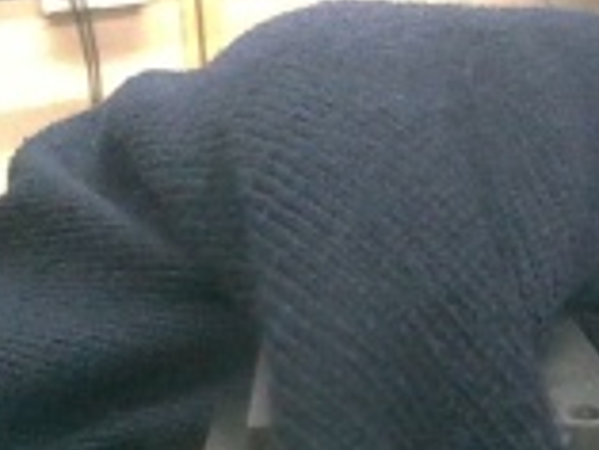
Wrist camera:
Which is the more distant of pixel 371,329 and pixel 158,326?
pixel 158,326
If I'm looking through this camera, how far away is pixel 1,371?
9.6 centimeters
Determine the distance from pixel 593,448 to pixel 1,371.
6.6 centimeters
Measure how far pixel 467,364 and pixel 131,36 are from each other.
146.3 centimeters
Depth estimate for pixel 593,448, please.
7.6 centimeters
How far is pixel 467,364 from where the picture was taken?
7.3 centimeters
